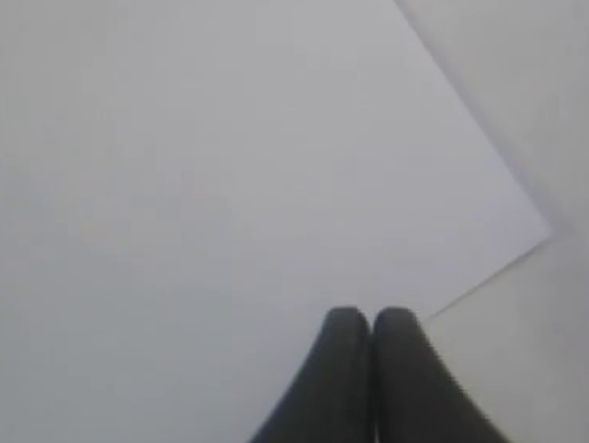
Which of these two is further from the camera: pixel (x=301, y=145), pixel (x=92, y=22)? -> Pixel (x=92, y=22)
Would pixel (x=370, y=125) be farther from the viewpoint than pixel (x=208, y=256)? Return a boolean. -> False
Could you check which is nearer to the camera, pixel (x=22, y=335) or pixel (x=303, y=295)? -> Pixel (x=303, y=295)
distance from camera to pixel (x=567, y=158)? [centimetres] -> 14.6 centimeters
